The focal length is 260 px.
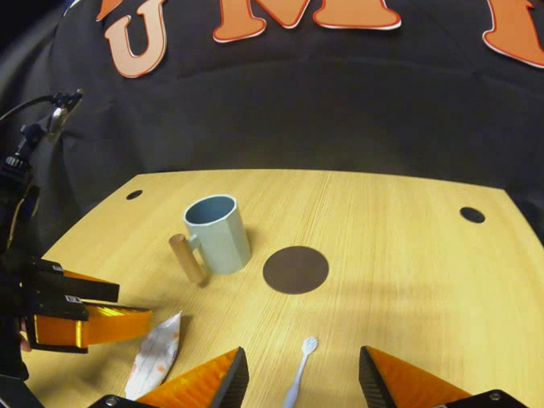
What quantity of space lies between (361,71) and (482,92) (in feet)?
0.815

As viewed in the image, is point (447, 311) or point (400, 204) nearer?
point (447, 311)

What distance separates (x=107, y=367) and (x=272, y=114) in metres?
0.616

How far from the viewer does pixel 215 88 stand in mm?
559

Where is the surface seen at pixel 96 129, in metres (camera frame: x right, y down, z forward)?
(-0.501, -0.262, 0.583)

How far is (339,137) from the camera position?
1.798 ft

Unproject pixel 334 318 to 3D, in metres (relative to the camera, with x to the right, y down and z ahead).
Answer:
(0.068, 0.143, 0.253)

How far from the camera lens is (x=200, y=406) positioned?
0.219ft

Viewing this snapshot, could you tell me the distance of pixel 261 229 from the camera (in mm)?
414

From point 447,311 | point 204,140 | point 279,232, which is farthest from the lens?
point 204,140

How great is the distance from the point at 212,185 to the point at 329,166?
0.280 meters

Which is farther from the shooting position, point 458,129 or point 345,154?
point 345,154

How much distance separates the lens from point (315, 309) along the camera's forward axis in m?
0.268

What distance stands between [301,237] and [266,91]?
385 mm

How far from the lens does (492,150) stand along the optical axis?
1.319 feet

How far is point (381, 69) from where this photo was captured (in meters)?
0.407

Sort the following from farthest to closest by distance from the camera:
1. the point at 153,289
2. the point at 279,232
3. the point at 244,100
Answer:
the point at 244,100, the point at 279,232, the point at 153,289

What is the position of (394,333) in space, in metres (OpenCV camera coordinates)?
(0.131, 0.154, 0.219)

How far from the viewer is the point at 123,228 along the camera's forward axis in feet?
1.613

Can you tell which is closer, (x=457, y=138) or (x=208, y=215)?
(x=208, y=215)

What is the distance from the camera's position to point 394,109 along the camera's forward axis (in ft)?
1.506

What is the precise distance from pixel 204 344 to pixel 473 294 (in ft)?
1.130

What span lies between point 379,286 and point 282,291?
0.398ft
